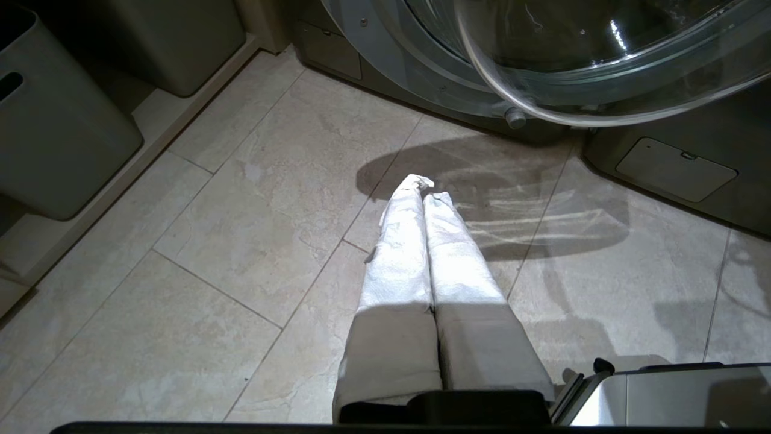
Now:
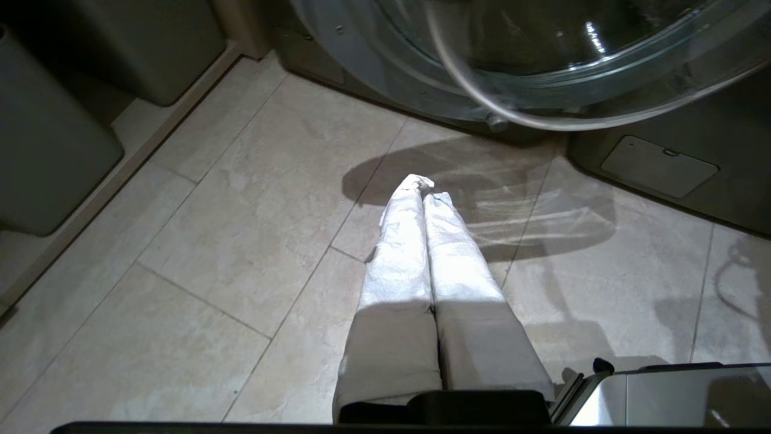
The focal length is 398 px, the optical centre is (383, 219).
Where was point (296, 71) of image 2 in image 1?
[313, 66]
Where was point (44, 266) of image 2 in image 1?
[64, 250]
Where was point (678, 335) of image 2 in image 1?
[690, 339]
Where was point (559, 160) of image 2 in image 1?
[574, 161]
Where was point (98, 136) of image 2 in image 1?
[119, 124]
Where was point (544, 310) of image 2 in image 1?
[555, 309]
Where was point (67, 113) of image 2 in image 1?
[91, 101]
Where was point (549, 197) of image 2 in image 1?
[562, 197]
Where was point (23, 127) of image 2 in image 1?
[50, 113]
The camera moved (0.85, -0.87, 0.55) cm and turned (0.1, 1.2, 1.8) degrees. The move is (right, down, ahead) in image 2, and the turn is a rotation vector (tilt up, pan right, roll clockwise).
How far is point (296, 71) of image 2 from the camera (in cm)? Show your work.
Match in image 1: (313, 66)
Lens distortion: small
With the camera's turn undone = (313, 66) rotated by (-0.1, -1.2, -1.8) degrees = (300, 69)
Shift in x = 300 - 296 = 4 px, too small to triangulate
Estimated depth: about 97.0 cm
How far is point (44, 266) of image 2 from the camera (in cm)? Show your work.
Match in image 1: (64, 250)
Lens distortion: small
With the camera's turn undone = (64, 250) rotated by (-0.1, -1.2, -1.8) degrees = (51, 262)
Shift in x = 51 - 44 = 7 px, too small to triangulate
Estimated depth: about 77.0 cm
